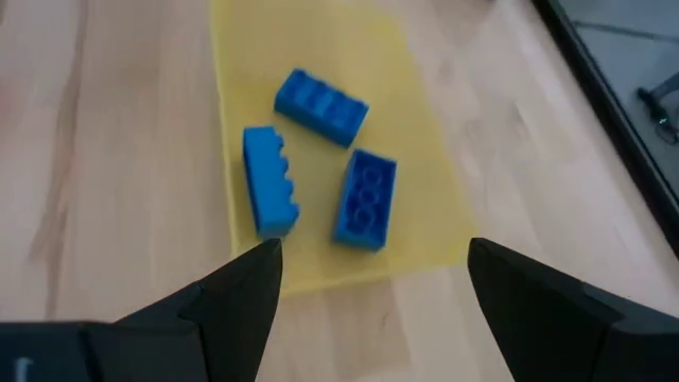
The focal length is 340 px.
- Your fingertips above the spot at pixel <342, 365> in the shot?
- yes
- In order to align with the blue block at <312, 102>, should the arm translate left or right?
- left
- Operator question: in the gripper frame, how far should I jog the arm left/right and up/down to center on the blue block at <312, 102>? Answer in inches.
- left: 1.2 inches and up: 1.2 inches
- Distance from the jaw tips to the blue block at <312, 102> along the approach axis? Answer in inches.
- ~6.1 inches
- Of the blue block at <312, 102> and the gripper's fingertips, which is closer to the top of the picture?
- the blue block at <312, 102>
